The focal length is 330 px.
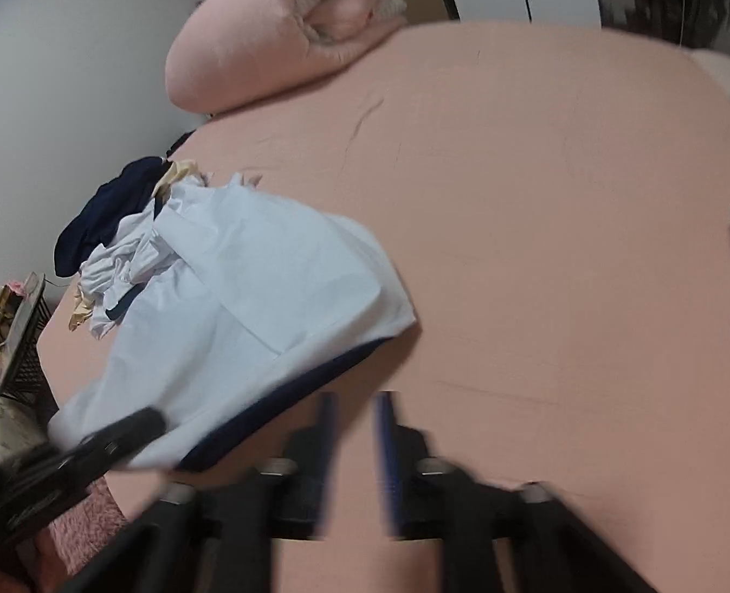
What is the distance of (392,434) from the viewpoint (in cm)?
9.3

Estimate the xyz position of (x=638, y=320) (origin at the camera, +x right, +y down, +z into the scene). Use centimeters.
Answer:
(14.7, 1.0, 13.7)

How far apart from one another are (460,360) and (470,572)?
0.411 ft

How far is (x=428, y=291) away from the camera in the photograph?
193mm

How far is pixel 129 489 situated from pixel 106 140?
207.6 cm

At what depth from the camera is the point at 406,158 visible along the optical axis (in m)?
0.277

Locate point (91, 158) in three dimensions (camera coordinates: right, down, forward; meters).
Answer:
(-1.535, -0.813, 1.315)

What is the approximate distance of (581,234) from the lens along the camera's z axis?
0.583 feet

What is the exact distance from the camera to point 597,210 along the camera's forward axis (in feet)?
0.600

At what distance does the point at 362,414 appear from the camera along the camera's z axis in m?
0.165

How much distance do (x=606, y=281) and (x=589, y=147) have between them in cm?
14.4

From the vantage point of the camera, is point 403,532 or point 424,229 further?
point 424,229

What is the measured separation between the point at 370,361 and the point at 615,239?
0.172 m

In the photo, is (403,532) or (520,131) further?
(520,131)

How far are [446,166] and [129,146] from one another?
6.912ft

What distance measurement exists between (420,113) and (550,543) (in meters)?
0.371

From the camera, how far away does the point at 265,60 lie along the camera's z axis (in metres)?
0.622

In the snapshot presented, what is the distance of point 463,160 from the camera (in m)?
0.252

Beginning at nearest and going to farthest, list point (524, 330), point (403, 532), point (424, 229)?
point (403, 532) < point (524, 330) < point (424, 229)

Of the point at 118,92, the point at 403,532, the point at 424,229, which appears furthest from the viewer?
the point at 118,92

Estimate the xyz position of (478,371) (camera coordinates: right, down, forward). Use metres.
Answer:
(0.056, 0.036, 0.156)

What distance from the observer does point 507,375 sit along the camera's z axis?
15.0 centimetres

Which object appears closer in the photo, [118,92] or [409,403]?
[409,403]
